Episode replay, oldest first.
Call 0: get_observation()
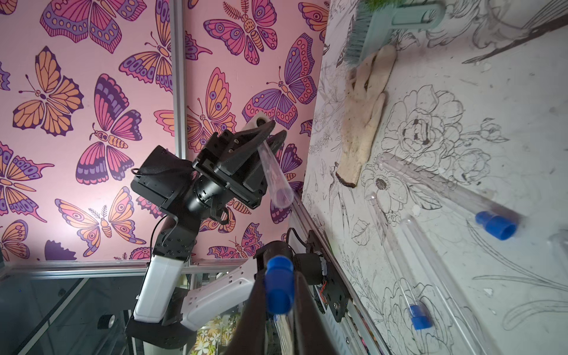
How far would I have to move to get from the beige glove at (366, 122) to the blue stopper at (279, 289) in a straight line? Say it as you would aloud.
Thirty centimetres
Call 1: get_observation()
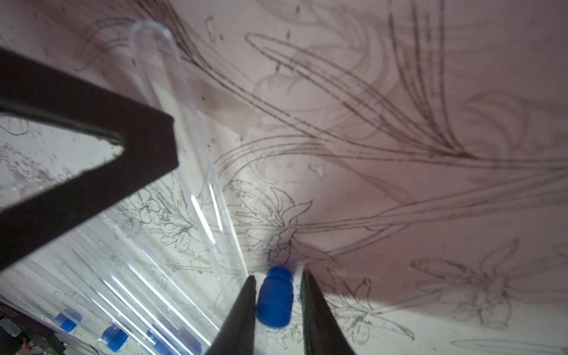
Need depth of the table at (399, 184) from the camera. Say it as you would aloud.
Six centimetres
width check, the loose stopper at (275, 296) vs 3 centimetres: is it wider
Nope
